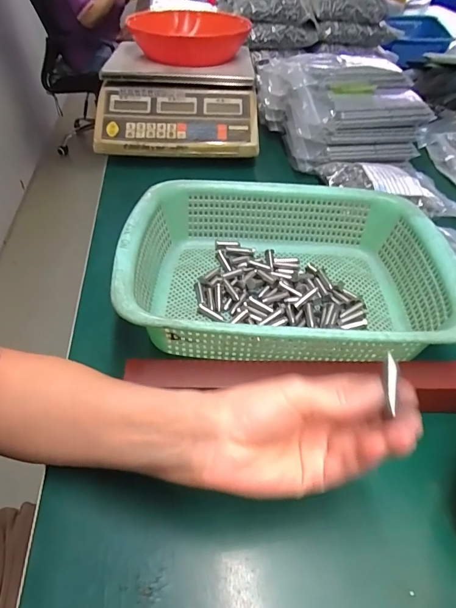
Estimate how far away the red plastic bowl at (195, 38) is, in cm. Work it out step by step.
Endpoints: (125, 25), (251, 29)
Physical size ≈ 22.5 cm
Size in pixels = sqrt((251 - 125)^2 + (29 - 25)^2) = 126 px
Focal length ≈ 380 px
Depth = focal length * physical size / size in pixels = 380 * 22.5 / 126 = 67.9 cm
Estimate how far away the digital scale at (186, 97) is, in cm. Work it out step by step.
Endpoints: (97, 102), (256, 102)
Physical size ≈ 27.2 cm
Size in pixels = 256 - 97 = 159 px
Depth = focal length * physical size / size in pixels = 380 * 27.2 / 159 = 65.0 cm
